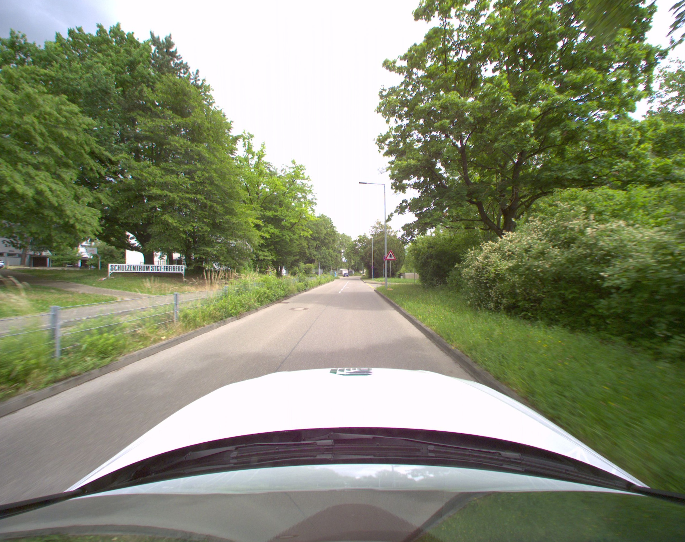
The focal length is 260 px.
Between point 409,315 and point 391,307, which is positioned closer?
point 409,315

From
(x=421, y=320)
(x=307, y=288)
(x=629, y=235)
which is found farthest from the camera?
(x=307, y=288)

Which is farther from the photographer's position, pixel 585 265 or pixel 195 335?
pixel 195 335

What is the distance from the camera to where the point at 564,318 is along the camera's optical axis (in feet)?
18.5

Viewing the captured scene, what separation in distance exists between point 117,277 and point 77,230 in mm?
5673

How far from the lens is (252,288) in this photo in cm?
1095

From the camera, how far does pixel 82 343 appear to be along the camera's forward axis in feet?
13.7

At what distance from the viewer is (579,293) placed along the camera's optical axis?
551cm

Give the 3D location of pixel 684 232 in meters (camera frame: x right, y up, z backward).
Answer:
(4.44, 0.49, -3.27)

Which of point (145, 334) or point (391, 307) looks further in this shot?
point (391, 307)

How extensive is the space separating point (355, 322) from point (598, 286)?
5596mm

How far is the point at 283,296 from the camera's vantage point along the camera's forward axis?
46.7 feet

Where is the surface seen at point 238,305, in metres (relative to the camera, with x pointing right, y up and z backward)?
(-3.53, -1.15, -8.92)

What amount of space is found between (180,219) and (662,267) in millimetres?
20173

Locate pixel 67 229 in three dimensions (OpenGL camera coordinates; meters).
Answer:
(-12.21, 1.80, -11.75)

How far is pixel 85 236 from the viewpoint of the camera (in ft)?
40.8

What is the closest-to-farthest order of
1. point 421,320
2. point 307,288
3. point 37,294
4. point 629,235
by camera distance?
point 629,235, point 421,320, point 37,294, point 307,288

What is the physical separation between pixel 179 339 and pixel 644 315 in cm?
887

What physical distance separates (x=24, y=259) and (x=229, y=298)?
258 ft

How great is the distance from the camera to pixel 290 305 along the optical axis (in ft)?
38.9

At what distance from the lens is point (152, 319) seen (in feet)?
18.7

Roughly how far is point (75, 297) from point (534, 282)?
55.7ft

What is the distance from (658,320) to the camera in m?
3.76
